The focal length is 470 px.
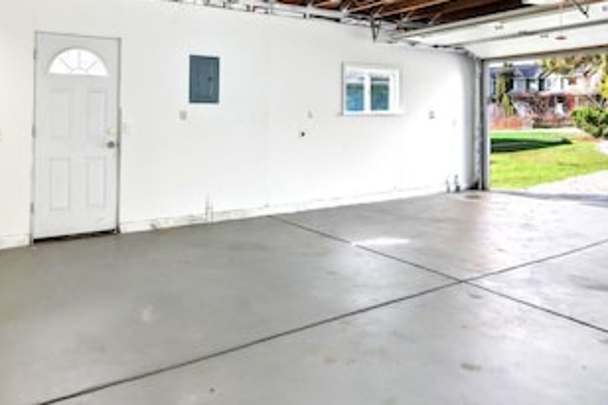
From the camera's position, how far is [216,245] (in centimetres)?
469

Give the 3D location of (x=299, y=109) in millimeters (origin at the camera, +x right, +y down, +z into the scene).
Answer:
(-110, -1308, 6272)

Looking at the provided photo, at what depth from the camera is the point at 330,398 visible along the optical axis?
2334 mm

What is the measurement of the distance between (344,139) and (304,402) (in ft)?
16.3

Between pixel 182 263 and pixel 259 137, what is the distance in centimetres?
234

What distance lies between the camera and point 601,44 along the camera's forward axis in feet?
22.0

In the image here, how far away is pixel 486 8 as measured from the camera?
642cm

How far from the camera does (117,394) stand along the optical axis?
225 cm

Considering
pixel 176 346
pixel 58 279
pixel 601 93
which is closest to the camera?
pixel 176 346

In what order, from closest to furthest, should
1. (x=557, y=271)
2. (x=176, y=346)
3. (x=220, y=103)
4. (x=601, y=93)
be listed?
(x=176, y=346), (x=557, y=271), (x=220, y=103), (x=601, y=93)

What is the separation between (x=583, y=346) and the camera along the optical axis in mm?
2989

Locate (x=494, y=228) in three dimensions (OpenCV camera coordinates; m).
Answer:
(2.21, 0.23, 5.96)

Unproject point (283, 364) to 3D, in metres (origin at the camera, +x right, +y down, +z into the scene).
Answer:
(-0.14, 0.81, 2.59)

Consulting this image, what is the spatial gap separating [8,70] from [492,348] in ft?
14.8

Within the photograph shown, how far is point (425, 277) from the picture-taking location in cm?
405

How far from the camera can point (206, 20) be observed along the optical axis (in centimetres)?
523

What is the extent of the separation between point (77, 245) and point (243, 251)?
5.34 feet

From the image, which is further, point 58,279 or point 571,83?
point 571,83

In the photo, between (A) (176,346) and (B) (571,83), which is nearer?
(A) (176,346)

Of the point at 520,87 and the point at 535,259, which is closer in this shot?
the point at 535,259

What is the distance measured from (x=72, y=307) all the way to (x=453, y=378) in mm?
2368

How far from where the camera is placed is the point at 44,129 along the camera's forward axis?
4347 millimetres

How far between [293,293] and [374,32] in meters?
4.74
